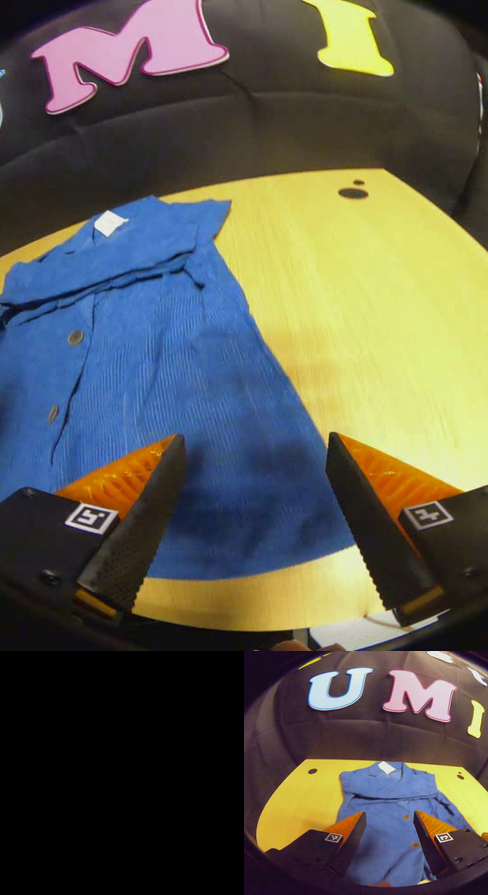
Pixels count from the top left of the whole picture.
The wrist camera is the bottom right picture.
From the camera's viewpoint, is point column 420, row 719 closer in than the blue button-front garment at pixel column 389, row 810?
No
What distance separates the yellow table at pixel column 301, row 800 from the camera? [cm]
31.9
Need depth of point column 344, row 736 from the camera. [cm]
48.4
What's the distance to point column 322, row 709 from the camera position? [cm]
38.8
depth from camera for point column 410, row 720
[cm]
40.2
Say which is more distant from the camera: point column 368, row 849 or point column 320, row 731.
point column 320, row 731
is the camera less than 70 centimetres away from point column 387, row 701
Yes
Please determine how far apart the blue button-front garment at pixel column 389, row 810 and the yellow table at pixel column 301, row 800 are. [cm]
29.6
